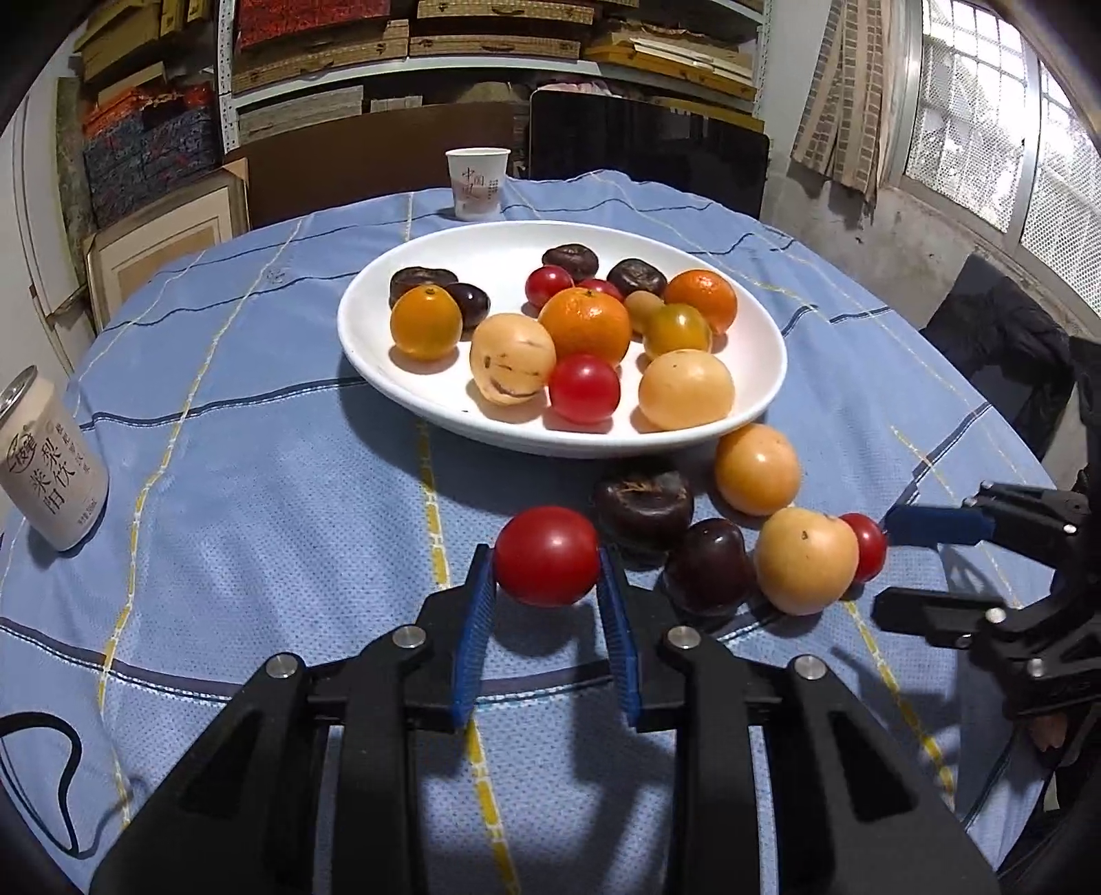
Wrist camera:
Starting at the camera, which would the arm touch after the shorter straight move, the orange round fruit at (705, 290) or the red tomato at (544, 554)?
The red tomato
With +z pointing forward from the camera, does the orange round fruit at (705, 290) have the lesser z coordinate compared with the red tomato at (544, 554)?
No
